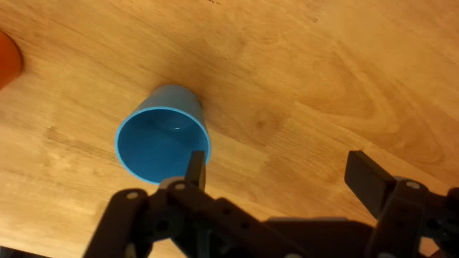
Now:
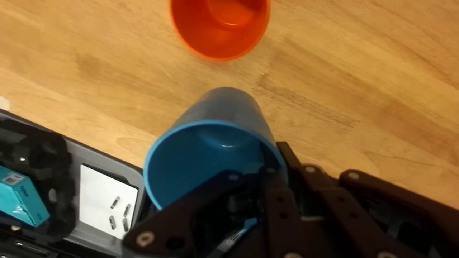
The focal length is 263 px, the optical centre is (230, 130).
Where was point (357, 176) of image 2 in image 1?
on the gripper
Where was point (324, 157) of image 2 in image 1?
hidden
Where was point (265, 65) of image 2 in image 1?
[50, 119]
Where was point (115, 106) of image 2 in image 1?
out of view
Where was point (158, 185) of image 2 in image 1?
moved
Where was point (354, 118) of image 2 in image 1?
hidden
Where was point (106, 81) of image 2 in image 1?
out of view
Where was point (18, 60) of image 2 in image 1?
out of view
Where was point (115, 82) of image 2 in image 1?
out of view
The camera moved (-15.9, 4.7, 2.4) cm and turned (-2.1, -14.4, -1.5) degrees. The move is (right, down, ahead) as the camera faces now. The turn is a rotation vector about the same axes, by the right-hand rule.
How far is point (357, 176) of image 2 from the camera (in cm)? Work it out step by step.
Same point in image 1: it moves with the camera, so can't triangulate
Depth by eye: about 12.0 cm
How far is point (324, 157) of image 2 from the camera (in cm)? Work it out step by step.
Same point in image 1: hidden, so can't triangulate
Depth by eye: about 35.5 cm
